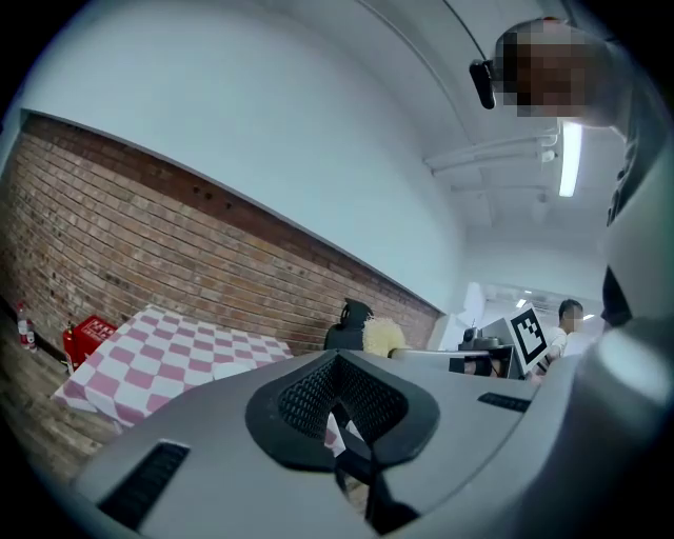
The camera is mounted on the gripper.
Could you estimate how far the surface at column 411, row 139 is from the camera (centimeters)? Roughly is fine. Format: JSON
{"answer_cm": 125}
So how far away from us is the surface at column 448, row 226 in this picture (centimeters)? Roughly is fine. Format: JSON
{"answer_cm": 184}
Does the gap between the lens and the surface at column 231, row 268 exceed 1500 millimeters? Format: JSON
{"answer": false}
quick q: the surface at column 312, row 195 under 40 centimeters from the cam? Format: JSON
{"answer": false}
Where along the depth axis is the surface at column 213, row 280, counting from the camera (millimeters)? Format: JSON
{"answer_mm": 714}
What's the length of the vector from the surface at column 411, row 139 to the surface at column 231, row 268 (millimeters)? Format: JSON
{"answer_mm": 1929}
